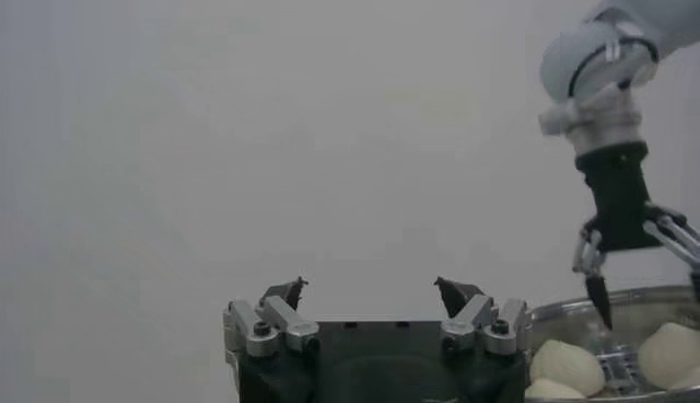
How far away from the viewer does the point at (146, 296) sit? Answer in millimetres. A rough figure will do. Reply in plain English.
=> Depth: 625 mm.
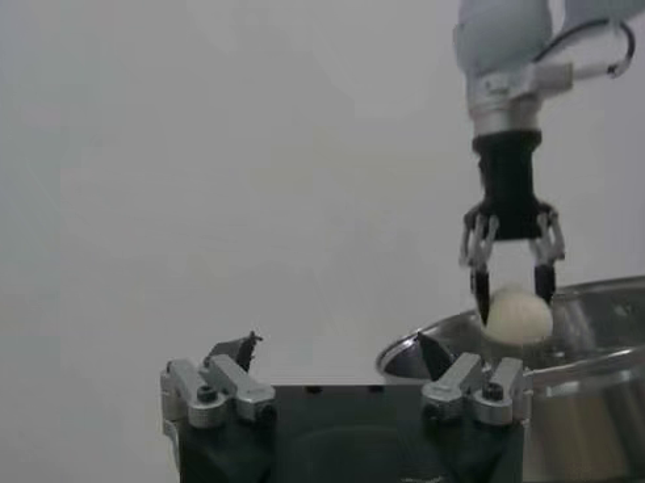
How far away from the viewer does the point at (122, 452) sit? Answer in millimetres. A rough figure will do. Reply in plain English.
=> Depth: 621 mm.
